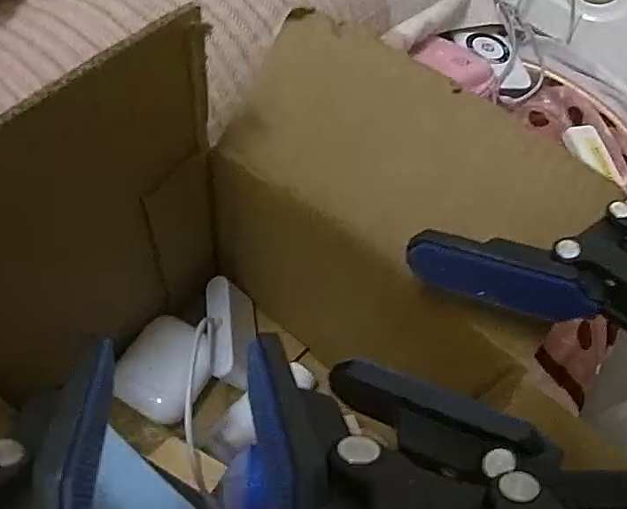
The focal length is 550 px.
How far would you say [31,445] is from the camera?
0.08m

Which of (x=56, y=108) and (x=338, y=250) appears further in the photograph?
(x=338, y=250)

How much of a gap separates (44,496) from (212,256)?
0.21 m

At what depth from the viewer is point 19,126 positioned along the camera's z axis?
129 mm

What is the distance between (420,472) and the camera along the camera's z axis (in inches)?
3.32

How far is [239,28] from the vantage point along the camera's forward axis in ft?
1.00

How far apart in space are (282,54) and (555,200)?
11.1 cm

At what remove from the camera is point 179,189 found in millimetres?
213

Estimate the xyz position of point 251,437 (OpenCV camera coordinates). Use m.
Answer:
(-0.026, 0.085, 0.241)

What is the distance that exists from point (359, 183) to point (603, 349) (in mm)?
255

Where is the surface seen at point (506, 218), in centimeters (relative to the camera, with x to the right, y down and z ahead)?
(6.5, -1.1, 17.3)

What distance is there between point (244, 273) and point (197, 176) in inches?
2.67

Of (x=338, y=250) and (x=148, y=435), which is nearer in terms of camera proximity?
(x=338, y=250)

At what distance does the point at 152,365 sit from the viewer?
0.25 m

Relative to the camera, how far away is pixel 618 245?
15.1cm

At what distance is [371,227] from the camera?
0.626 feet

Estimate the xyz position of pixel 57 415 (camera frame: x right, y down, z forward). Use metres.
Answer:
(-0.044, 0.030, 0.086)

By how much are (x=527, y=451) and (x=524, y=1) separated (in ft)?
1.57

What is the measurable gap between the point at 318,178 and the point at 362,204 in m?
0.02

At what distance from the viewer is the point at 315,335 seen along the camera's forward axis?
26.7cm

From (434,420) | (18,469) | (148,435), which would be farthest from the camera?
(148,435)

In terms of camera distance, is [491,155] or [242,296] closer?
[491,155]

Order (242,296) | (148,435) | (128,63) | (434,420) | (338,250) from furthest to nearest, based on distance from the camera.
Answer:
1. (242,296)
2. (148,435)
3. (338,250)
4. (128,63)
5. (434,420)
